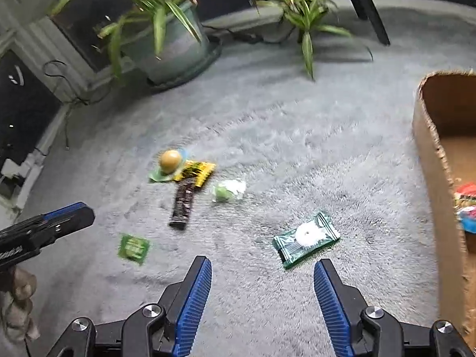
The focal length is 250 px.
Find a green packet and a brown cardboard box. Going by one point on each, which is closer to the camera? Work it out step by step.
Green packet: pixel (316, 233), depth ≈ 18.6 cm
Brown cardboard box: pixel (467, 116), depth ≈ 16.2 cm
Depths: 16.2 < 18.6
Closer: brown cardboard box
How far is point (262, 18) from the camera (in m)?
0.391
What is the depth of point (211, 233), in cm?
22.0
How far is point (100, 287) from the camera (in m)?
0.235
